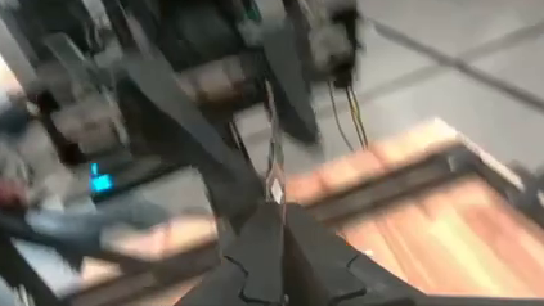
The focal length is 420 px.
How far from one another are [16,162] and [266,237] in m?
3.97

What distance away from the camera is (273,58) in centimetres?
20.8

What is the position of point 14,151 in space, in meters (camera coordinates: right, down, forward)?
(-2.206, -0.017, 3.389)

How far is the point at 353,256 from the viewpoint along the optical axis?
7.6 centimetres

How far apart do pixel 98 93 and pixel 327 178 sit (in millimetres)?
624

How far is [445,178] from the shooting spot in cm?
67.8

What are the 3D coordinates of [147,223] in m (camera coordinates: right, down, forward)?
(-0.265, 0.148, 0.865)

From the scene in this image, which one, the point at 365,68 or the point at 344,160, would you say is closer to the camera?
the point at 344,160

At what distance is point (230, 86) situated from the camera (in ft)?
0.77

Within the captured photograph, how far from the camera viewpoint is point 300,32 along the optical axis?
0.22m

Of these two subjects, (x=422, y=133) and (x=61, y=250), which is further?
(x=422, y=133)

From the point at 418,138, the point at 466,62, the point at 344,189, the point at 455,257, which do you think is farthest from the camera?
the point at 466,62

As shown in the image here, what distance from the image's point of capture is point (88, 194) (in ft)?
3.08

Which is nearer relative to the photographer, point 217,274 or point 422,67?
point 217,274

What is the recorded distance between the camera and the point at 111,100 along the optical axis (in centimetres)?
20.7

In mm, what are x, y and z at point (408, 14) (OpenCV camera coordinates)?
(1248, -1278, 3932)

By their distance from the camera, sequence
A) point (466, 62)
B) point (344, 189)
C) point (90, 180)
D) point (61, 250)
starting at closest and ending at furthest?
1. point (61, 250)
2. point (344, 189)
3. point (90, 180)
4. point (466, 62)

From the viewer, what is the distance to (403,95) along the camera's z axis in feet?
8.96

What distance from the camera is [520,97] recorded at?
7.580 ft

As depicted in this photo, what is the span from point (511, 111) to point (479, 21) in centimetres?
136.1

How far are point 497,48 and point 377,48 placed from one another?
36.61 inches

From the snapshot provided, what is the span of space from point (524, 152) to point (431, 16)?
6.993ft

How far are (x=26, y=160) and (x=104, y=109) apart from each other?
12.628ft
